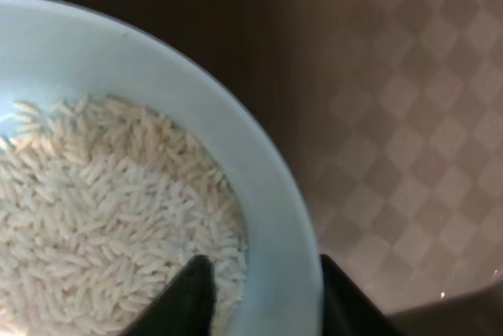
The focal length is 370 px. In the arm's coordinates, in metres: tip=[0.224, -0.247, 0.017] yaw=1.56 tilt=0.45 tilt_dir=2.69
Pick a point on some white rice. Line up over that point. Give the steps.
White rice: at (83, 217)
Going straight down, the gripper lands at: (244, 256)
Error right in the image ≈ -0.045 m
Error up in the image ≈ 0.012 m
Image right, in the arm's axes = (cos(yaw), sin(yaw)) = (cos(1.56), sin(1.56)) = (0.011, 1.000)
Image up, in the arm's axes = (-sin(yaw), cos(yaw)) = (-1.000, 0.011)
Move = error right · image right + error up · image up = -0.045 · (0.011, 1.000) + 0.012 · (-1.000, 0.011) = (-0.012, -0.045) m
New position = tip + move = (0.224, -0.247) + (-0.012, -0.045) = (0.212, -0.292) m
Length of the move = √((-0.012)² + (-0.045)²) = 0.047 m
Lined up before the move (within 0.02 m)? 0.047 ≥ 0.02, so no
